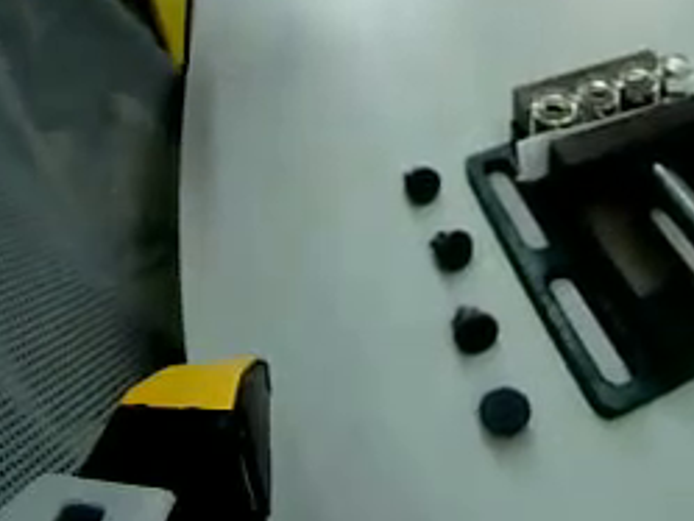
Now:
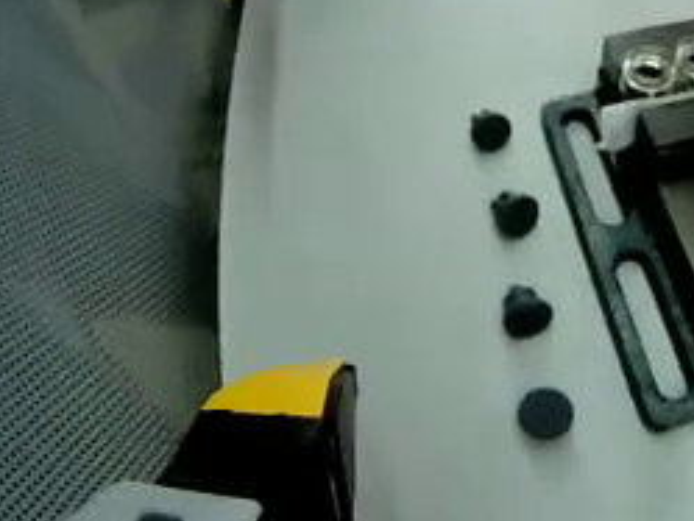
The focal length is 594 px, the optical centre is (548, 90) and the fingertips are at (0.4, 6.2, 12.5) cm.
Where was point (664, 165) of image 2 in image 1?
[581, 195]
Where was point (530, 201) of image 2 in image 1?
[464, 235]
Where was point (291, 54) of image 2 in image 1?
[228, 133]
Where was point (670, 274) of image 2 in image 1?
[598, 281]
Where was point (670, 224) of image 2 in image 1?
[592, 237]
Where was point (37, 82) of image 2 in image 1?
out of view
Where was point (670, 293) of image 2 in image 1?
[601, 298]
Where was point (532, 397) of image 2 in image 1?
[490, 398]
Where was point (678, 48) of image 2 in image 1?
[578, 89]
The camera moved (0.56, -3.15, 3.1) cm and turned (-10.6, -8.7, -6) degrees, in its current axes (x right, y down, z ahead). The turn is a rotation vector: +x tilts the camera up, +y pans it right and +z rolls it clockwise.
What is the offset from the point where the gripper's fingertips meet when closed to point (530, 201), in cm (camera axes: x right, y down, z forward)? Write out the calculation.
Match in image 1: (464, 235)
Lens distortion: small
With the camera's turn undone = (464, 235) rotated by (10.6, 8.7, 6) degrees = (547, 117)
Shift in y = 117 - 201 = -84 px
Pixels from centre = 117 - 90 = 27 px
Depth = (focal length * move down - pixels from centre * move ahead) / shift = (594 * (-3.15) - 27 * 3.1) / (-84) = (-1871.1 - 83.7) / (-84) = -1954.8 / (-84) = 23.3 cm
Right of the camera = (x - centre x) * depth / focal length = (530 - 548) * 23.3 / 594 = -0.7 cm
Down from the camera = (y - centre y) * depth / focal length = (201 - 90) * 23.3 / 594 = 4.4 cm
From the fingertips = (right, down, depth) - fingertips = (-0.7, 4.4, 23.3) - (0.4, 6.2, 12.5) = (-1.1, -1.8, 10.8) cm
Between the fingers? no
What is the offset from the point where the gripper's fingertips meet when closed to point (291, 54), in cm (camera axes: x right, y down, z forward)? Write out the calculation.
Match in image 1: (228, 133)
Lens distortion: too large to triangulate
Estimated depth ~ 30.9 cm
Right of the camera ~ -14.4 cm
Down from the camera ~ -2.1 cm
From the fingertips = (right, down, depth) - fingertips = (-14.4, -2.1, 30.9) - (0.4, 6.2, 12.5) = (-14.8, -8.3, 18.4) cm
Between the fingers? no
